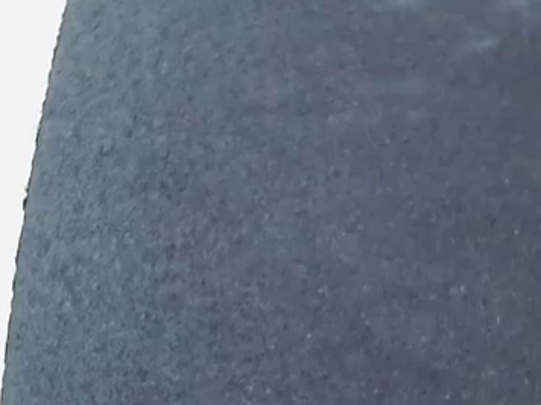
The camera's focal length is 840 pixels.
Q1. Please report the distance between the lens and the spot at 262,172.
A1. around 37.5 centimetres

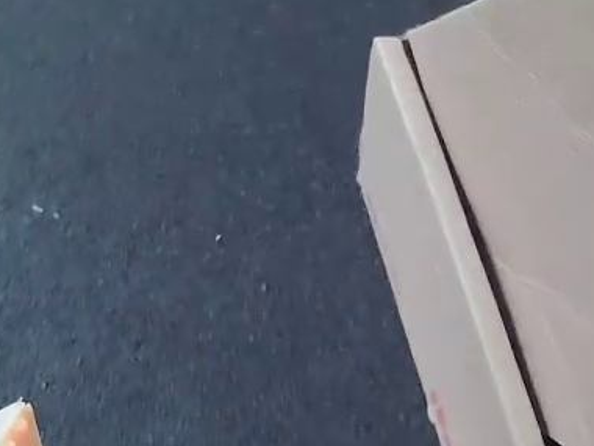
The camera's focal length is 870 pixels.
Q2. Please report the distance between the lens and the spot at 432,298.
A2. around 21.6 centimetres

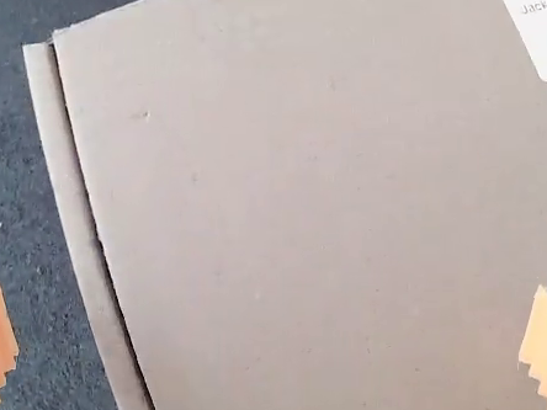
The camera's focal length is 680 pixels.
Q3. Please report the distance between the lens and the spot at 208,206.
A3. around 12.8 centimetres

